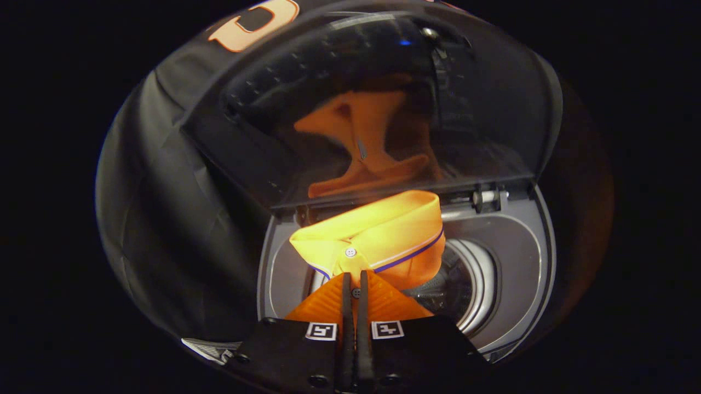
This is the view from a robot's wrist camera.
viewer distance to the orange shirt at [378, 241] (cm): 14.6
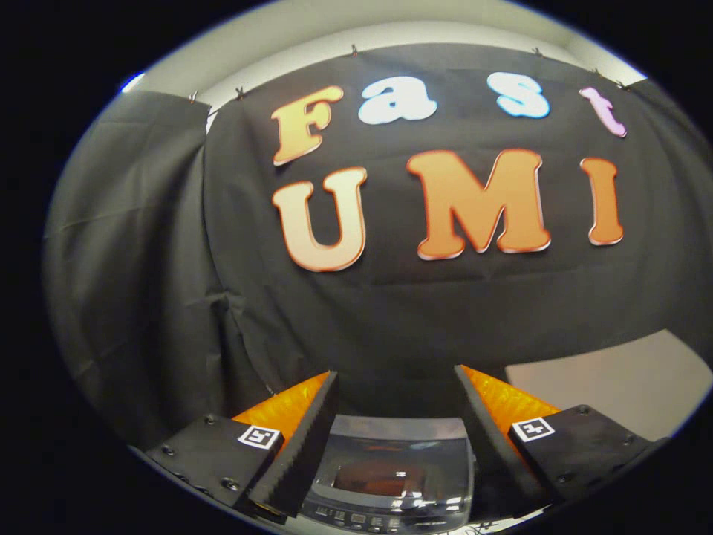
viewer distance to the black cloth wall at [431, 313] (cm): 60.4
